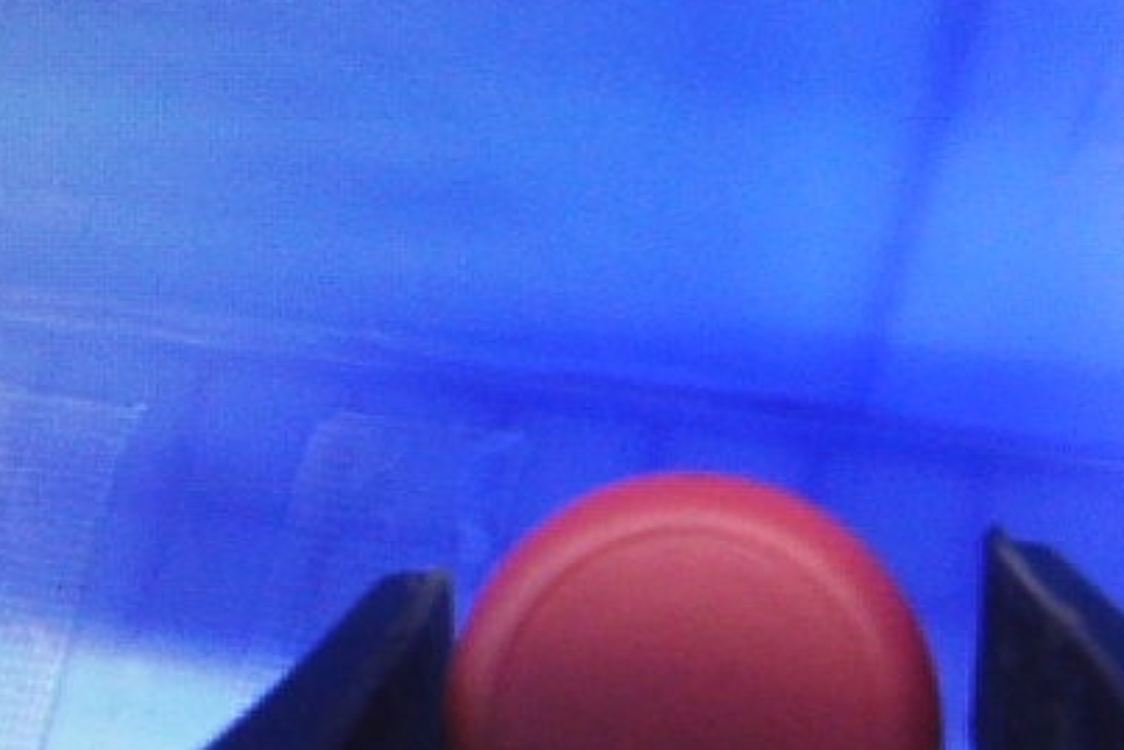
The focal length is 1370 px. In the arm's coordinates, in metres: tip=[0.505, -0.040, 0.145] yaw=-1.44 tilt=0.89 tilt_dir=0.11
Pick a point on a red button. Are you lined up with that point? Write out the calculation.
Red button: pixel (693, 720)
Spot straight below the gripper: (723, 662)
Offset right in the picture: about -0.003 m
Offset up in the picture: about -0.008 m
Picture right, in the arm's axes = (cos(yaw), sin(yaw)) = (cos(-1.44), sin(-1.44)) = (0.130, -0.991)
Picture up, in the arm's axes = (-sin(yaw), cos(yaw)) = (0.991, 0.130)
Move = offset right * picture right + offset up * picture up = -0.003 * (0.130, -0.991) + (-0.008) * (0.991, 0.130) = (-0.008, 0.002) m
Target = tip + move = (0.505, -0.040) + (-0.008, 0.002) = (0.497, -0.038) m
Distance to move = sqrt((-0.008)^2 + 0.002^2) = 0.008 m
Lined up (within 0.02 m)? 0.008 < 0.02, so yes
